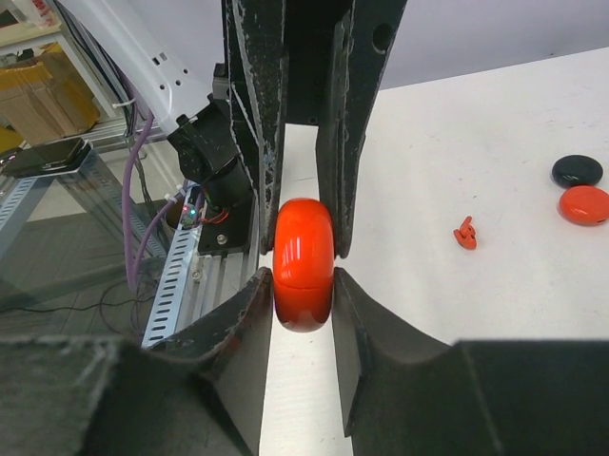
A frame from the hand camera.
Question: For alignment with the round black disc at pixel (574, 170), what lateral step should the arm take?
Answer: 12.2 in to the right

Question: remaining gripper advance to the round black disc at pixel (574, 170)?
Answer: approximately 9.5 in

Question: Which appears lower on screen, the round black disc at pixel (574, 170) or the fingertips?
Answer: the fingertips

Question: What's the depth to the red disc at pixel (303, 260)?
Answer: approximately 4.7 in

